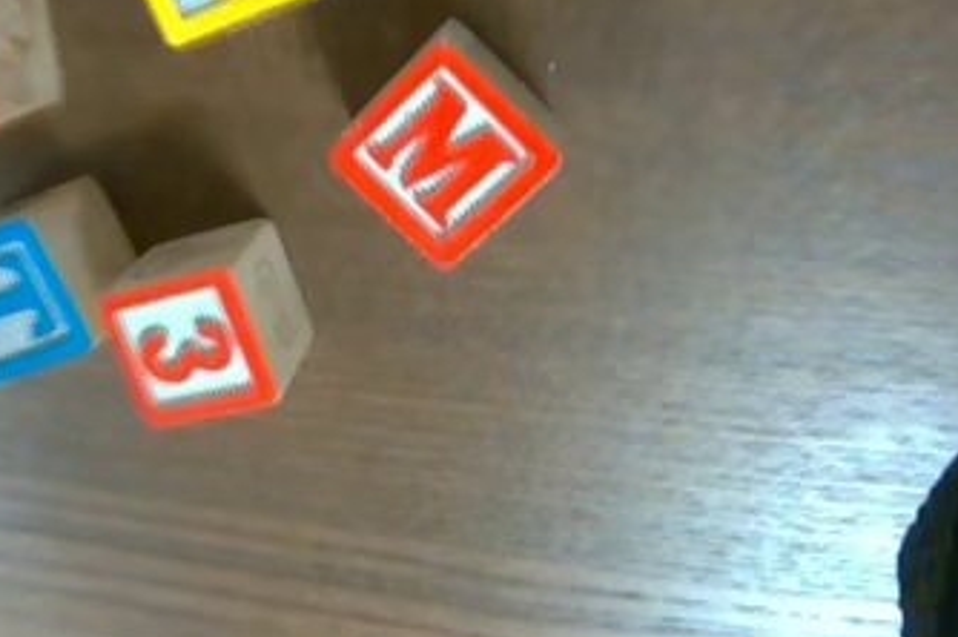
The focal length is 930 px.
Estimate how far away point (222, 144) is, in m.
0.201
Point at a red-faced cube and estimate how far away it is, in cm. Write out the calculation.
Position in the image: (448, 150)
Edges: (386, 86), (515, 208)
Size in the image = √((515 - 386)² + (208 - 86)²) = 178 px
Actual size ≈ 3.1 cm
Distance from the camera = focal length · actual size / size in the image = 930 · 3.1 / 178 = 16.2 cm
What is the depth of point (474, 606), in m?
0.231
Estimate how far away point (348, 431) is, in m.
0.220
